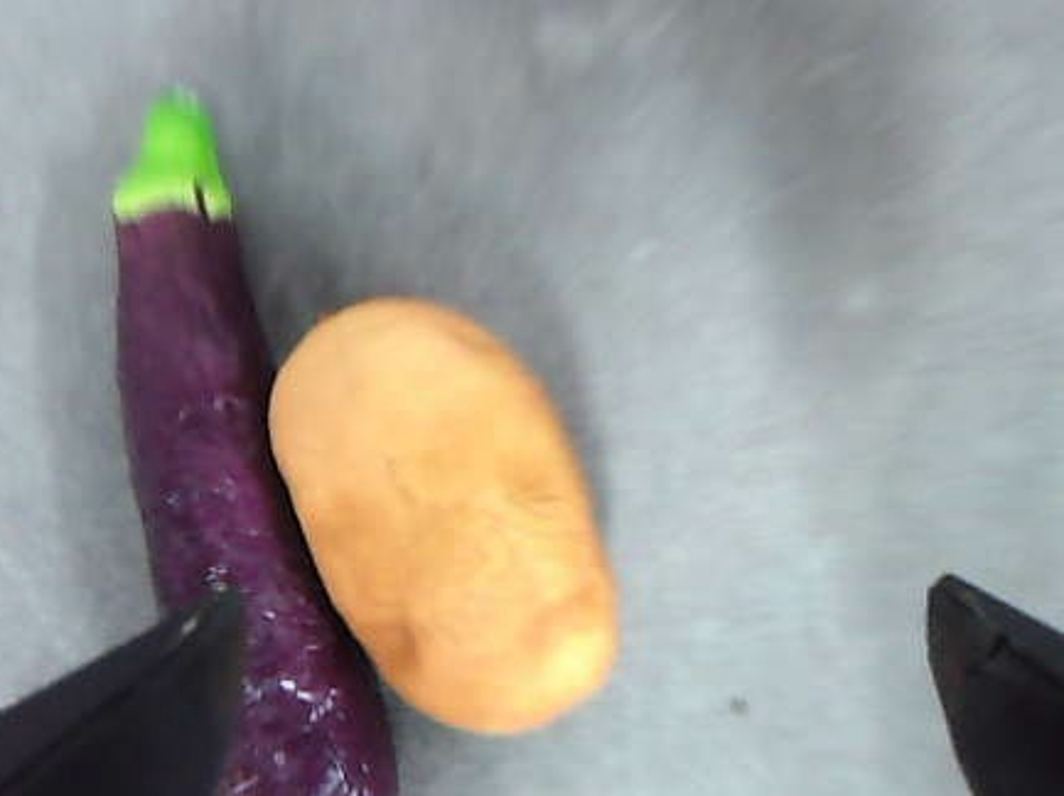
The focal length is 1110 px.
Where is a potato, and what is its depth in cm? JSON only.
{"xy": [428, 463], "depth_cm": 22.1}
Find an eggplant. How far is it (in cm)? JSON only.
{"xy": [308, 789], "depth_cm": 23.0}
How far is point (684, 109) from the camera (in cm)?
28.8
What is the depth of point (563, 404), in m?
0.28
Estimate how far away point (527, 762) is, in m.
0.28
